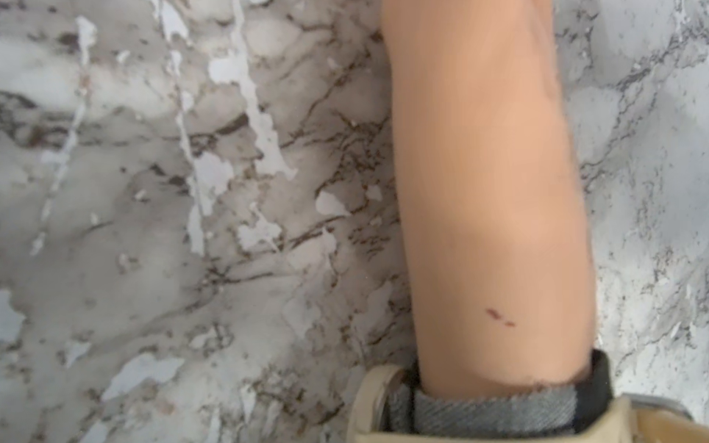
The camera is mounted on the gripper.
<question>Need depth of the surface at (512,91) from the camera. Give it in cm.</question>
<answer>about 9.5 centimeters</answer>
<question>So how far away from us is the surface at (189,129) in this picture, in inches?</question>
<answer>about 4.0 inches</answer>
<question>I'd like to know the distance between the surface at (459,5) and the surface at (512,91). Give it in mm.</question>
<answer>about 18 millimeters</answer>
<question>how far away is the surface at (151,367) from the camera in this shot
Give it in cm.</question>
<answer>about 9.6 centimeters</answer>
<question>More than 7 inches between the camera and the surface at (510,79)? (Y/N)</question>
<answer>N</answer>
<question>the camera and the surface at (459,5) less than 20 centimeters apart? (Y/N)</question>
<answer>Y</answer>
